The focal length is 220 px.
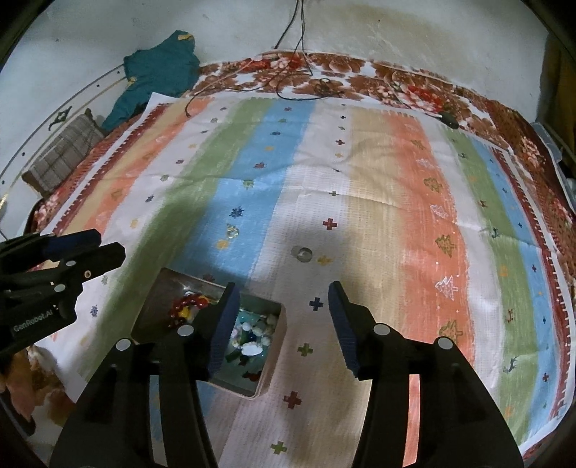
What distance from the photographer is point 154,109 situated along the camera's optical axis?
0.622 meters

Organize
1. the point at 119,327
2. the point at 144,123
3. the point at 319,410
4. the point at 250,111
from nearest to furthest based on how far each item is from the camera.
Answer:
the point at 319,410, the point at 119,327, the point at 250,111, the point at 144,123

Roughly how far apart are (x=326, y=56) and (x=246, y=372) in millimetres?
1004

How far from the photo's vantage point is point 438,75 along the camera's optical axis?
0.575 m

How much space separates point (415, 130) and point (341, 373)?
570mm

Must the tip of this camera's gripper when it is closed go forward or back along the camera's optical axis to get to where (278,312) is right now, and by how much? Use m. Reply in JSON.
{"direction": "forward", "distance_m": 0.081}

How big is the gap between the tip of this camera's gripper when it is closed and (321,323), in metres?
0.128

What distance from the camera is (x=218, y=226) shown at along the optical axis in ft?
1.054

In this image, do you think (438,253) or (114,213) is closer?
(438,253)

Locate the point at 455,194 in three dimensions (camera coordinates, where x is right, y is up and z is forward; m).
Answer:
(0.326, 0.080, 0.336)

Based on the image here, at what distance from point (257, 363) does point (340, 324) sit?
0.161 meters

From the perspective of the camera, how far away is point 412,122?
1.593ft

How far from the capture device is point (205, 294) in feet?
0.771

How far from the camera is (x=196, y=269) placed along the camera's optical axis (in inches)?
11.13

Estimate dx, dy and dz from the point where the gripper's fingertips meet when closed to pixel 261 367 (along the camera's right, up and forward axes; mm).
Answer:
(-29, -105, 77)

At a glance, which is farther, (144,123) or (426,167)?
(144,123)

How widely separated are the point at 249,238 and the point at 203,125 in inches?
15.63

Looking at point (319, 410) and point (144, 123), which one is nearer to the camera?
point (319, 410)

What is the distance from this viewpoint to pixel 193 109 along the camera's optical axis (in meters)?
0.576

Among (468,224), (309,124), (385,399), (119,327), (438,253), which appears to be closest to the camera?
(385,399)

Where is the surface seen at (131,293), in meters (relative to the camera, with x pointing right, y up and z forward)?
(-0.226, -0.084, 0.255)

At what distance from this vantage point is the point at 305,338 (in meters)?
0.225

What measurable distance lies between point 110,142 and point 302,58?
0.812m

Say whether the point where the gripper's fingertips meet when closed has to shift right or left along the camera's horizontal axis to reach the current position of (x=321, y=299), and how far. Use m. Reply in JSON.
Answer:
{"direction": "right", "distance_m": 0.038}

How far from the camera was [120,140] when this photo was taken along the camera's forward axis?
21.59 inches

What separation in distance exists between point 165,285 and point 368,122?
54.8 centimetres

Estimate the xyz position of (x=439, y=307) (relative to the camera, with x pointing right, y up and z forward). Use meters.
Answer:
(0.199, -0.095, 0.231)
